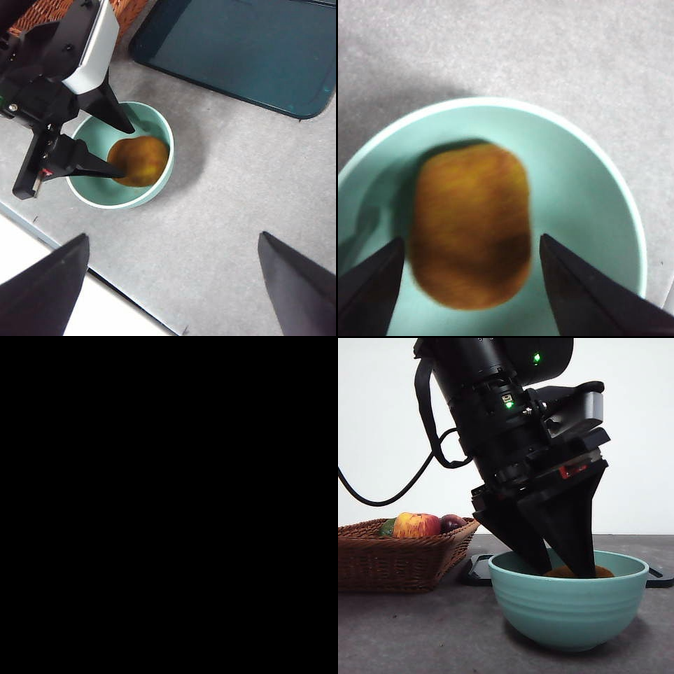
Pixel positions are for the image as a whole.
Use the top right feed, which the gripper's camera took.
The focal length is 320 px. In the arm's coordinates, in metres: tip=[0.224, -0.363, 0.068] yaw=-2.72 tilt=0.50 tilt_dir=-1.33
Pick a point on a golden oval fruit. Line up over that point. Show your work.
Golden oval fruit: pixel (469, 209)
Where the gripper would land: (476, 244)
Offset right in the picture: about -0.003 m
Offset up in the picture: about 0.013 m
Picture right, in the arm's axes = (cos(yaw), sin(yaw)) = (cos(-2.72), sin(-2.72)) = (-0.912, -0.409)
Picture up, in the arm's axes = (-sin(yaw), cos(yaw)) = (0.409, -0.912)
Move = offset right * picture right + offset up * picture up = -0.003 * (-0.912, -0.409) + 0.013 * (0.409, -0.912) = (0.008, -0.011) m
Target = tip + move = (0.224, -0.363) + (0.008, -0.011) = (0.232, -0.374) m
Distance to move = sqrt(0.008^2 + (-0.011)^2) = 0.014 m
Lined up already (within 0.02 m)? 0.014 < 0.02, so yes
